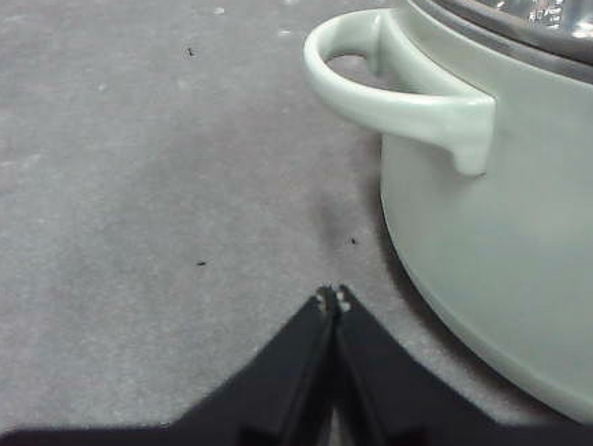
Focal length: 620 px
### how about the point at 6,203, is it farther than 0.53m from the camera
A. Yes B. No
B

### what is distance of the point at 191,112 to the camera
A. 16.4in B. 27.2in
A

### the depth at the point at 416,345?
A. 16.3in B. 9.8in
B

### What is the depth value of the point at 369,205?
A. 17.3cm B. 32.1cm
B

